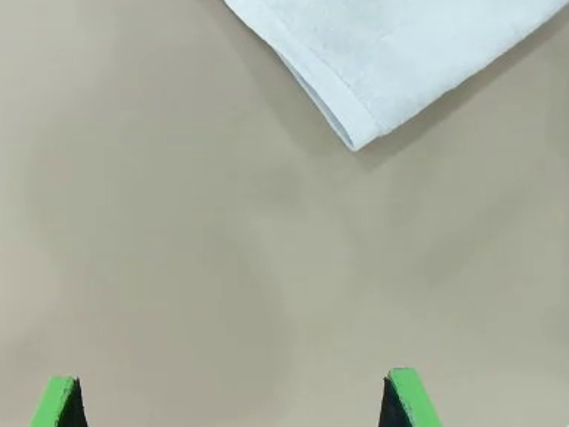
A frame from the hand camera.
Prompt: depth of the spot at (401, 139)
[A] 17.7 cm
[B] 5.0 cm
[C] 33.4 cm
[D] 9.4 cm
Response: C

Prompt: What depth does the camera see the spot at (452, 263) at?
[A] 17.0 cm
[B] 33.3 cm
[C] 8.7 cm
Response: B

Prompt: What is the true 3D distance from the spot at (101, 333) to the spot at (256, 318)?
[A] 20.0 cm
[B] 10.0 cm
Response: B

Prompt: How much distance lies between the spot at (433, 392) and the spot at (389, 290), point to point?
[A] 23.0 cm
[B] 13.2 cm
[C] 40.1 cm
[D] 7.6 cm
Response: D

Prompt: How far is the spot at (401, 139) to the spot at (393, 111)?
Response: 1.8 cm

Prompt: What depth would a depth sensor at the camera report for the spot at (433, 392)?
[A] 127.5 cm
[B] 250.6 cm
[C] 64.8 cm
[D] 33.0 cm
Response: D

